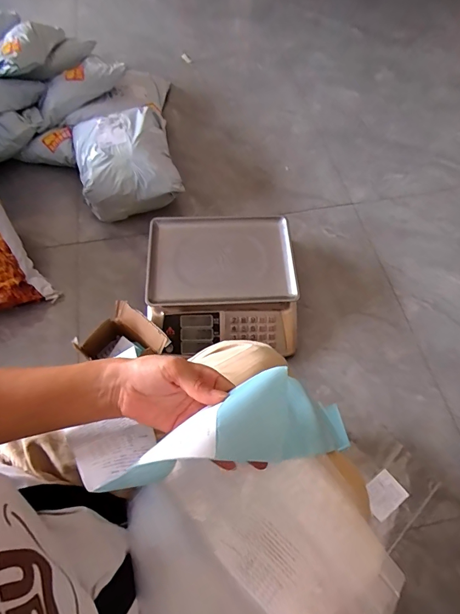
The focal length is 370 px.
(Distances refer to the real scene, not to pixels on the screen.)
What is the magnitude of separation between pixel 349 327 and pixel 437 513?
39.9cm

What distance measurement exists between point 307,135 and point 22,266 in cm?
90.7

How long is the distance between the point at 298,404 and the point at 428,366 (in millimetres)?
627

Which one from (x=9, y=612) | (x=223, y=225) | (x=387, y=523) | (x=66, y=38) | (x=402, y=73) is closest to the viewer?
(x=9, y=612)

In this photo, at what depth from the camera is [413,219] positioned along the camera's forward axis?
1.041m

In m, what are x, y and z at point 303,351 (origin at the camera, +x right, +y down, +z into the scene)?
(0.171, 0.105, 0.869)

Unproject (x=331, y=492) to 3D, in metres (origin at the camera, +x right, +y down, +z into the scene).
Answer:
(0.095, 0.174, 0.353)

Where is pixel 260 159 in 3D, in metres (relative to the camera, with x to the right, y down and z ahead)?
(0.091, -0.449, 1.118)

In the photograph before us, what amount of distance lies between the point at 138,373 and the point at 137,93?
3.358ft

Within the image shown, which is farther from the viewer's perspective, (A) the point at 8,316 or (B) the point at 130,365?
(A) the point at 8,316

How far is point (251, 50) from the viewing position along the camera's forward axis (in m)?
1.333

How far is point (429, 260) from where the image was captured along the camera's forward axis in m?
0.984

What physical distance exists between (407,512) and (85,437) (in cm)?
64.6

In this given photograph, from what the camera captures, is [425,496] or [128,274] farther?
[128,274]

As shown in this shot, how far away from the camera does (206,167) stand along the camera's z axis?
1.096 m

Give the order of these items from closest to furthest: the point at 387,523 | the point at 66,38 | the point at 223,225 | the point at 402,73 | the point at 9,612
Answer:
the point at 9,612 < the point at 387,523 < the point at 223,225 < the point at 66,38 < the point at 402,73

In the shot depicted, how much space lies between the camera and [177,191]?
95.9 centimetres

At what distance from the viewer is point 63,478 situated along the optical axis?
0.393 m

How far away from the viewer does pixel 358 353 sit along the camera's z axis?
2.824 feet

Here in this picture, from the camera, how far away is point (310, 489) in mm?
349

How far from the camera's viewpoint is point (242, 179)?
3.580ft

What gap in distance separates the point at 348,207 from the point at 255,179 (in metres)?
0.282

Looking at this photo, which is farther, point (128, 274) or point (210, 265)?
point (128, 274)
